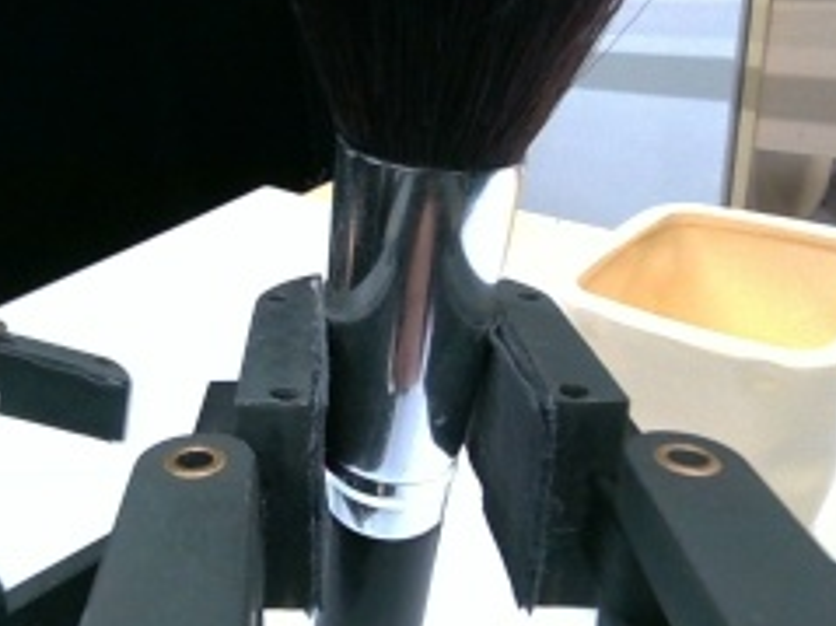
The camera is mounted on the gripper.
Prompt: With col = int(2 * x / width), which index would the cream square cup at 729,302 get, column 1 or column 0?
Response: Column 1.

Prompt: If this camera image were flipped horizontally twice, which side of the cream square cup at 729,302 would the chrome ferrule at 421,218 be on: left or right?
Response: Left.

